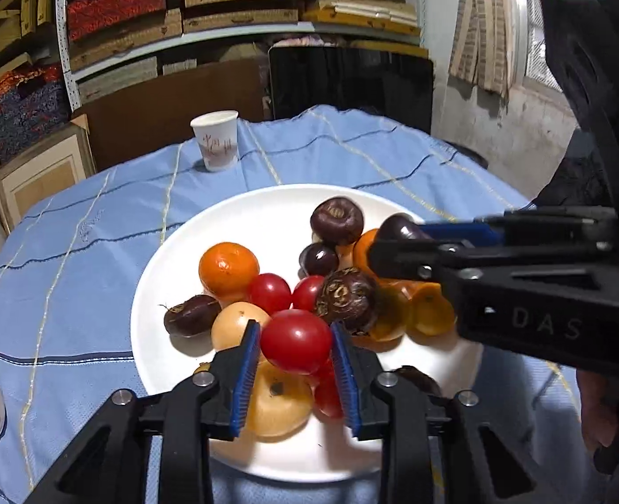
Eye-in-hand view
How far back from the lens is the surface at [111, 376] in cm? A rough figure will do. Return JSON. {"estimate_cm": 15}
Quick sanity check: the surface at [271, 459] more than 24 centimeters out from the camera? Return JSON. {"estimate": false}
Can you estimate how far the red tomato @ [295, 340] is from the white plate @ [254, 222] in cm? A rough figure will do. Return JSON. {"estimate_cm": 18}
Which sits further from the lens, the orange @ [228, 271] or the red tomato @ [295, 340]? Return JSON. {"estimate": "orange"}
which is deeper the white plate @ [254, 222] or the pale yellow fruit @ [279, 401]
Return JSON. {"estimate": "white plate"}
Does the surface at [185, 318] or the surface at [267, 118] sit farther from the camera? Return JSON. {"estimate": "surface at [267, 118]"}
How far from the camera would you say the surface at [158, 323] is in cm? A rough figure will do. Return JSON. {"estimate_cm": 16}
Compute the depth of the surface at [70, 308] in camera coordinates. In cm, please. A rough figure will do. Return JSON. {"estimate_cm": 19}
